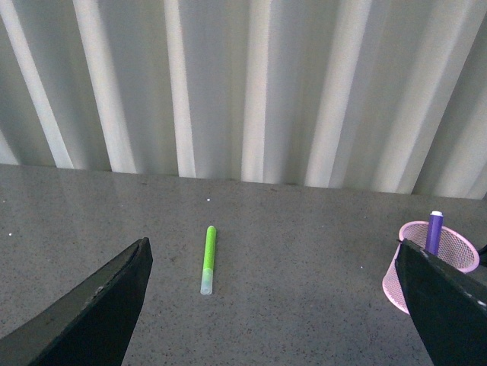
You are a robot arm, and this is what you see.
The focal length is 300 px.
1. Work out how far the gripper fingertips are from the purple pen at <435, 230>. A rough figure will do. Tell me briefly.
0.39 m in a straight line.
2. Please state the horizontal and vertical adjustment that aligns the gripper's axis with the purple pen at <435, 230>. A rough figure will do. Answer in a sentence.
It's 0.25 m to the right and 0.18 m down in the gripper's frame.
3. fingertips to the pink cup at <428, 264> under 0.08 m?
Yes.
